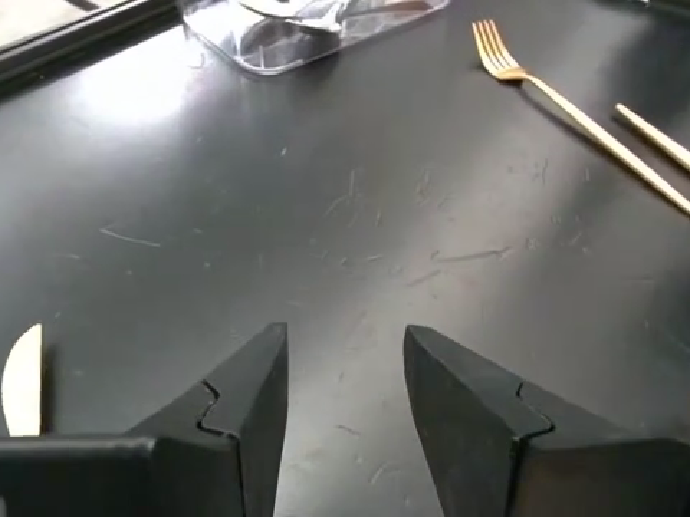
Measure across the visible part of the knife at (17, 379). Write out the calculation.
Physical size ≈ 1.7 cm
Endpoints: (2, 379), (40, 380)
Size in the image = √((40 - 2)² + (380 - 379)²) = 38 px
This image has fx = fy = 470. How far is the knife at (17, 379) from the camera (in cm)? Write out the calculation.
Depth = focal length × physical size / size in the image = 470 × 1.7 / 38 = 21.0 cm
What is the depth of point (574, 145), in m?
0.309
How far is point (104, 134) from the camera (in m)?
0.319
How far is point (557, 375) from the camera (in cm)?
21.0
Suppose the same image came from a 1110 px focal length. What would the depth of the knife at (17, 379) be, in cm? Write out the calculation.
Depth = focal length × physical size / size in the image = 1110 × 1.7 / 38 = 49.7 cm
